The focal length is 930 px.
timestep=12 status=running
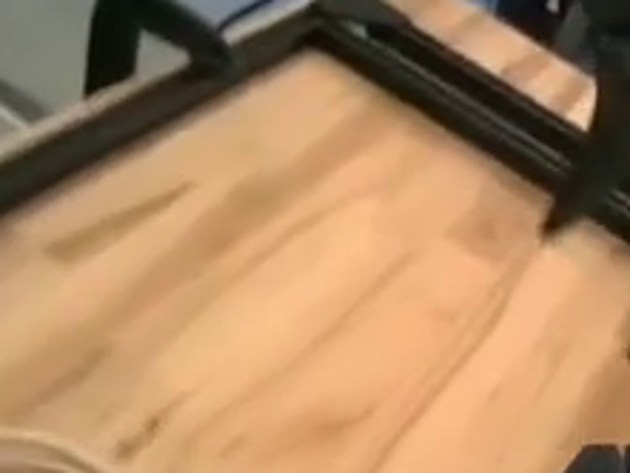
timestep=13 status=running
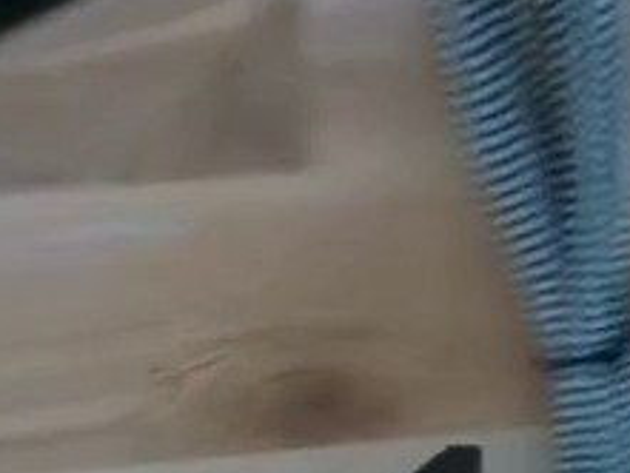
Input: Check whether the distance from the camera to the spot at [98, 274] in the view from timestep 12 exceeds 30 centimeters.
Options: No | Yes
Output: Yes
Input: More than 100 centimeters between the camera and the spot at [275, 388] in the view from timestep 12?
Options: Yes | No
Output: No
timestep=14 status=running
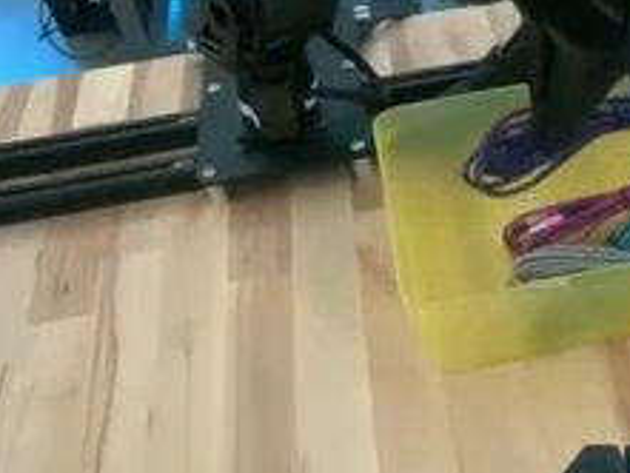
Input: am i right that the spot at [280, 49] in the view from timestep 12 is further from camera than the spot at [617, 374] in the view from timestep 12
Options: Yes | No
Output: Yes
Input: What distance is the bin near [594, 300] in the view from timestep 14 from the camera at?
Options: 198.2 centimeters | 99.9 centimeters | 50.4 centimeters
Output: 50.4 centimeters
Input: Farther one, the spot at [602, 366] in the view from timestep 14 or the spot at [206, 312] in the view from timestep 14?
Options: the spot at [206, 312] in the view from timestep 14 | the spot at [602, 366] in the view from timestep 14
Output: the spot at [206, 312] in the view from timestep 14
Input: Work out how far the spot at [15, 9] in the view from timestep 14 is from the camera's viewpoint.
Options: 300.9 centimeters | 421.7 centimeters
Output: 300.9 centimeters
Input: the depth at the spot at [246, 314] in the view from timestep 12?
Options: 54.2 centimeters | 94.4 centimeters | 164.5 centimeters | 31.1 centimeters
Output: 54.2 centimeters
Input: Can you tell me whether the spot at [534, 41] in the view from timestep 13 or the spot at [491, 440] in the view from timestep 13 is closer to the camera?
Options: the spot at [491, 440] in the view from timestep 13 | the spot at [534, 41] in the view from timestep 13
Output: the spot at [534, 41] in the view from timestep 13
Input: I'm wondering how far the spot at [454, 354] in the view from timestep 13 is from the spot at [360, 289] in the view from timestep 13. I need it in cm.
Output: 1.8 centimeters.
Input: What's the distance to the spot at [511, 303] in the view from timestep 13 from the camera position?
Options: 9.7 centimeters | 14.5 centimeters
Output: 14.5 centimeters
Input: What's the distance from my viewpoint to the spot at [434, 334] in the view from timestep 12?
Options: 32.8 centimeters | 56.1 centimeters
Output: 56.1 centimeters
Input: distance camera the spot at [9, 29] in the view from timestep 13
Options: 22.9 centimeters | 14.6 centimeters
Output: 14.6 centimeters
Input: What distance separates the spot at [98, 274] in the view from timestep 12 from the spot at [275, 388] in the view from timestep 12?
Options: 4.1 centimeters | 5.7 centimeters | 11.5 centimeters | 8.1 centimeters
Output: 11.5 centimeters
